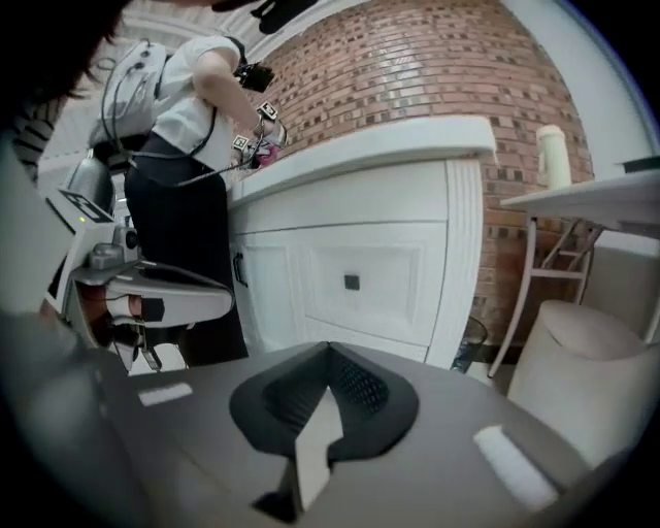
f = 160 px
<question>Where along the depth axis is the point at (384, 194), counting from the camera? A rough figure will do. Say it as you would aloud.</question>
<answer>Twenty-two centimetres</answer>
<question>Identify the one closer to the camera: the point at (363, 206) or the point at (427, 261).</question>
<answer>The point at (427, 261)</answer>
<question>Estimate the distance from the camera to the point at (416, 334). A rough figure will do. Say it as you would aloud.</question>
<answer>Twenty-four centimetres</answer>
<question>How far from the camera would you say the point at (428, 197) is? A rough figure will do. Say it as you would aloud.</question>
<answer>Nineteen centimetres</answer>
<question>For this image, determine the depth of the point at (299, 210). A rough figure will do. Say it as you would aloud.</question>
<answer>Thirty-two centimetres</answer>
<question>What's the distance from my viewpoint to the point at (440, 312)? A rough figure will do. Say it as you would aloud.</question>
<answer>Twenty-one centimetres</answer>
<question>how far the point at (427, 261) from the point at (384, 194)
A rough figure will do. Say it as you would aloud.</question>
<answer>Twelve centimetres</answer>
